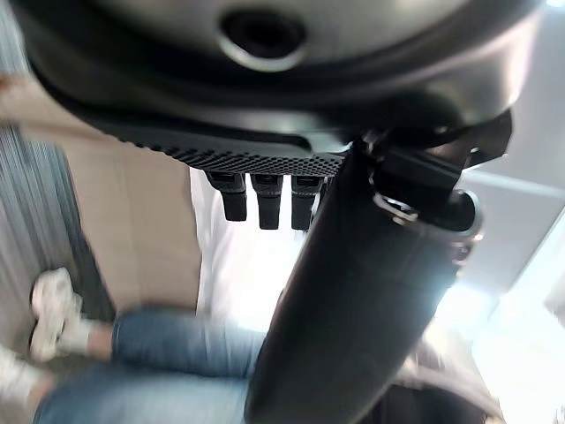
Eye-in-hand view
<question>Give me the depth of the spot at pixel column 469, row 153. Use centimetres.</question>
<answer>5.8 centimetres</answer>
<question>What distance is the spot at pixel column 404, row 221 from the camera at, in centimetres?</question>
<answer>5.6 centimetres</answer>
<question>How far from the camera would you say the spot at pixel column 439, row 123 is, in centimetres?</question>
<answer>5.4 centimetres</answer>
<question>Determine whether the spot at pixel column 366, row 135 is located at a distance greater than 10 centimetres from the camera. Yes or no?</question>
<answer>no</answer>
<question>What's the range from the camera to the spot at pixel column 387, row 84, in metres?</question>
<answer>0.048 metres</answer>
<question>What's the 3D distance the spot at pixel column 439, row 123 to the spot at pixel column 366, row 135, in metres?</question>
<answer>0.014 metres</answer>
